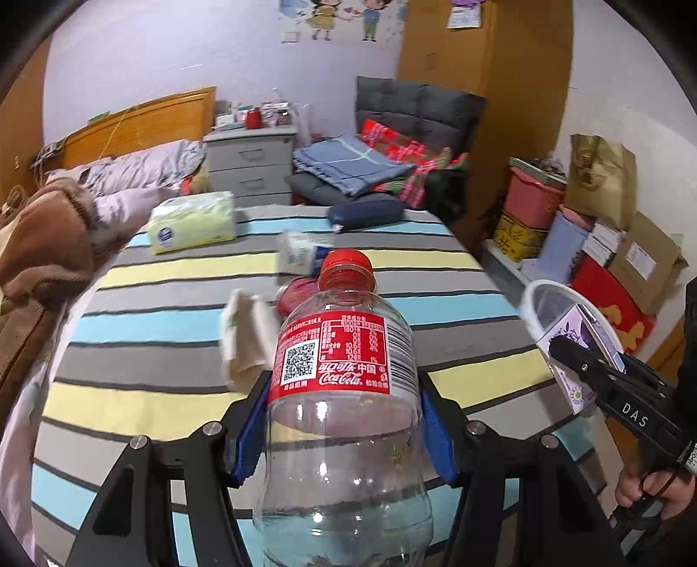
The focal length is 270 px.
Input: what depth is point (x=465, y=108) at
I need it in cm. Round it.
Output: 61
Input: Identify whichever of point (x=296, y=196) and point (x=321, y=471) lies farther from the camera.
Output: point (x=296, y=196)
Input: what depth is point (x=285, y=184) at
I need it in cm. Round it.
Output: 109
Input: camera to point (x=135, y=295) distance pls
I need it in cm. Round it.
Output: 26
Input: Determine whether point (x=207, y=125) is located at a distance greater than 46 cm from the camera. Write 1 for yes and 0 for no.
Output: 1
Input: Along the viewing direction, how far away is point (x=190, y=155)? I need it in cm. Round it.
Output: 90
